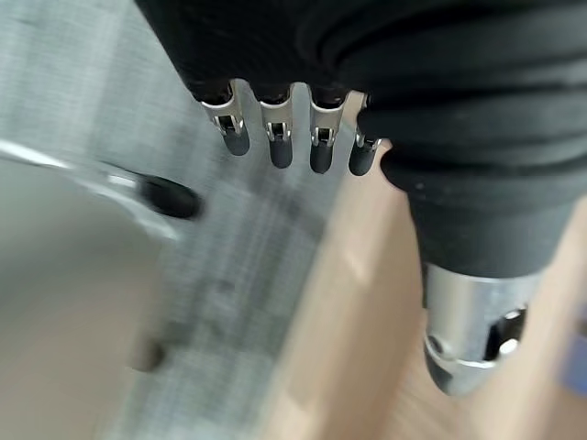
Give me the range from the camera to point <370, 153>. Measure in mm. I'd say 162 mm.
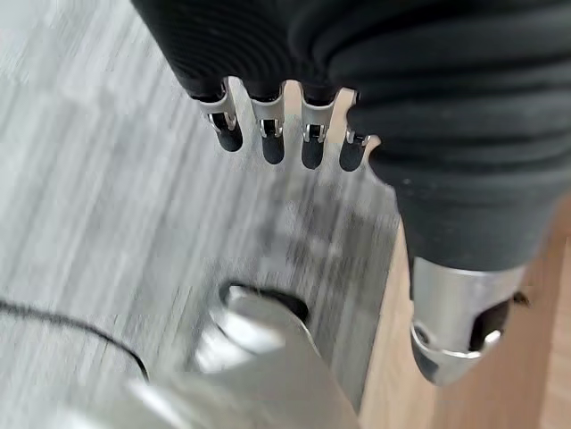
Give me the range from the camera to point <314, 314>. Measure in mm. I'd say 586 mm.
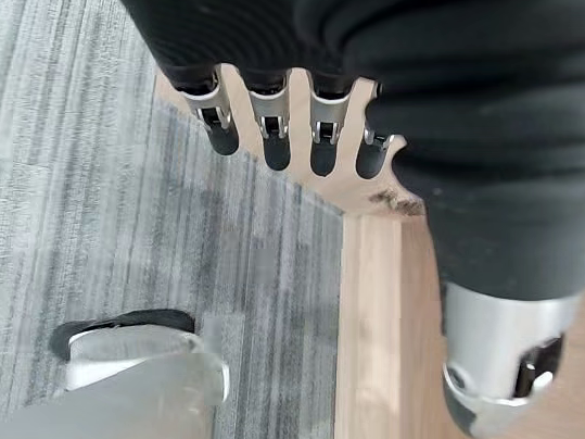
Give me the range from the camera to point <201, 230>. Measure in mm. I'd say 589 mm.
